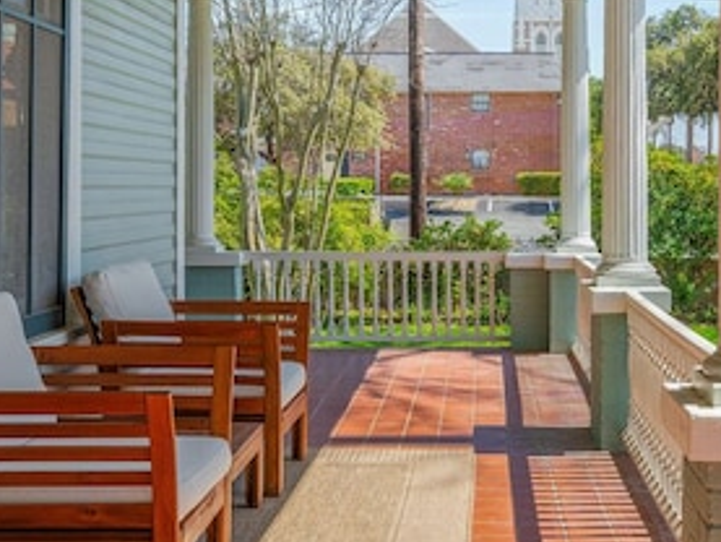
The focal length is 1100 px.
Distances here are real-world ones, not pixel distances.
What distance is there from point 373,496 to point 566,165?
14.0ft

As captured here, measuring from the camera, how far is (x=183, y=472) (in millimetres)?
3261

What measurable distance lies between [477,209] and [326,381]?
16.4 m

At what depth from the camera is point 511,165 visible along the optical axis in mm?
26343

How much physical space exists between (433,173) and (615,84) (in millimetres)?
20746

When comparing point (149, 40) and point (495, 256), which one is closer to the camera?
point (149, 40)

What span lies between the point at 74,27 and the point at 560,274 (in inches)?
185

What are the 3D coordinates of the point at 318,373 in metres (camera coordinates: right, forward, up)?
(-0.28, 7.88, -0.71)

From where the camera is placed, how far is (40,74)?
4.60m

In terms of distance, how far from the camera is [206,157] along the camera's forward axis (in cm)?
908

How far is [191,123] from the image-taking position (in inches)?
370

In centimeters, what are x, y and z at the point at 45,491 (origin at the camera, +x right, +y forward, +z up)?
(-83, 311, -58)

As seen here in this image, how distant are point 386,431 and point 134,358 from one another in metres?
2.14

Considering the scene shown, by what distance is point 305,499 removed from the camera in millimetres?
4702

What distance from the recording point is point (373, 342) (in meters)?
10.8

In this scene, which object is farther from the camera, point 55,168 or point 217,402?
point 55,168

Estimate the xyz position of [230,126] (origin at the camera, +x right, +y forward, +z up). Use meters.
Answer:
(-1.84, 15.99, 2.08)

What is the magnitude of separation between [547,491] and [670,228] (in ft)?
27.6

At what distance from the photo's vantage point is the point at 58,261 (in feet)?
16.0

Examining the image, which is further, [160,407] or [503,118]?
[503,118]

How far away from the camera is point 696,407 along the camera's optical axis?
2.52m

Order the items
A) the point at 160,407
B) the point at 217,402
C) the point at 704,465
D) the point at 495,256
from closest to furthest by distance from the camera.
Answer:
the point at 704,465, the point at 160,407, the point at 217,402, the point at 495,256

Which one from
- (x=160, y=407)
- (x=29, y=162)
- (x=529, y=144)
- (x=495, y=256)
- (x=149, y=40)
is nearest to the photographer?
(x=160, y=407)
